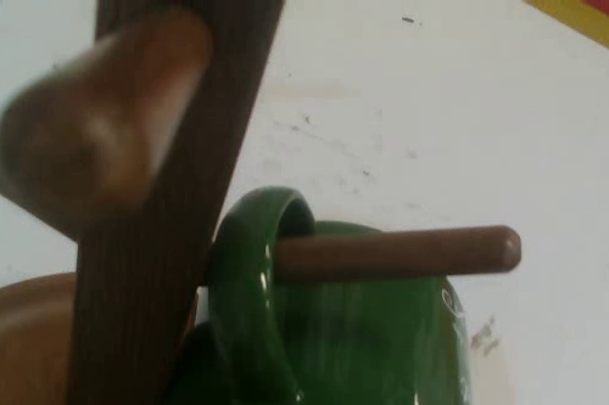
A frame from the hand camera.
Need depth of the peg @ <404, 254> from the camera. Use cm. A rough figure will do. Tell me briefly. Answer: From the lens, the peg @ <404, 254> is about 14 centimetres away.
What's the depth to the post @ <162, 243> (cm)? A rough figure will do. Tell me briefly. Answer: The estimated depth of the post @ <162, 243> from the camera is 13 centimetres.
Q: distance between the post @ <162, 243> and the peg @ <404, 254> (cm)? A rough figure will do. Tell me briefly. Answer: The direct distance between the post @ <162, 243> and the peg @ <404, 254> works out to 4 centimetres.
